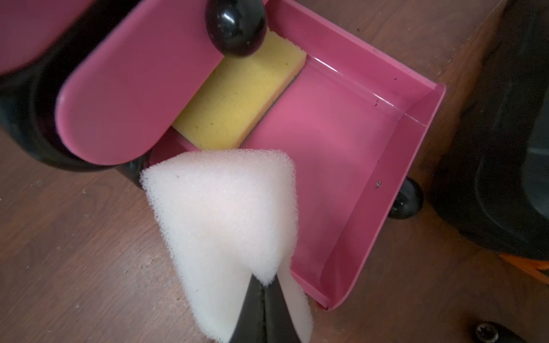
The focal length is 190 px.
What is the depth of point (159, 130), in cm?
10.7
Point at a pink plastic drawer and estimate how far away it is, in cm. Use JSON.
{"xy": [349, 119], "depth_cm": 18.0}
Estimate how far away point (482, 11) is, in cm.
21.2
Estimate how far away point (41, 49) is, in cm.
6.0
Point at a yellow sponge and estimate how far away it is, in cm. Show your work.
Location: (244, 85)
Edges: (196, 146), (282, 38)
Apparent size = sqrt((282 - 196)**2 + (146 - 38)**2) = 138 px
Physical size ~ 11.4 cm
Depth = focal length * physical size / apparent size = 190 * 11.4 / 138 = 15.7 cm
